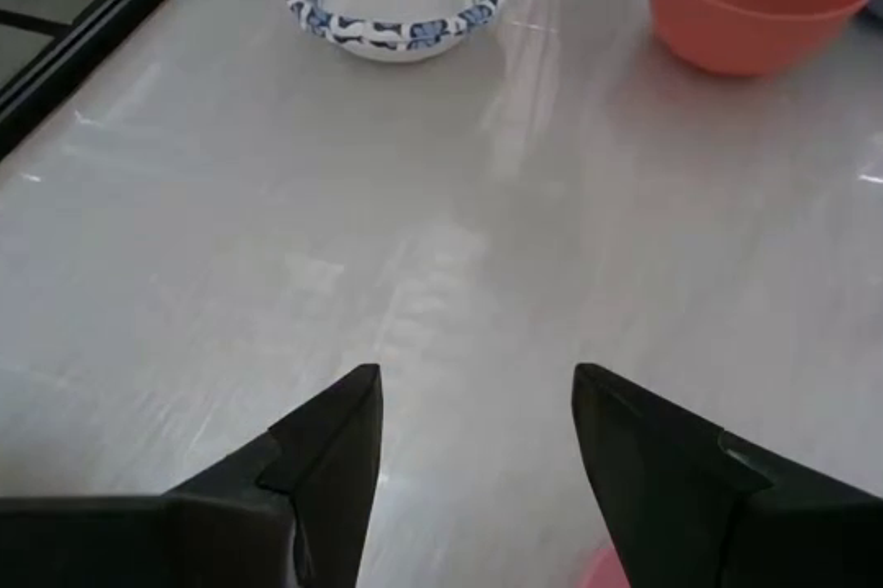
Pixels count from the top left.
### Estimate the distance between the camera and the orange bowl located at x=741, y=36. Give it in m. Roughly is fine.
0.39 m

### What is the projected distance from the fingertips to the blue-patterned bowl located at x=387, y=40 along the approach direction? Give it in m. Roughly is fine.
0.37 m

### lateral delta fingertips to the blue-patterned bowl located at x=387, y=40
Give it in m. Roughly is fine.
0.04 m left

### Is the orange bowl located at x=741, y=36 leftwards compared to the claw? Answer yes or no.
No

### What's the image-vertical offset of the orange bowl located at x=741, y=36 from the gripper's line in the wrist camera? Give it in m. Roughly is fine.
0.11 m up

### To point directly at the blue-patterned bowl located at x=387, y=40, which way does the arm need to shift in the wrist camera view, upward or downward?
Up

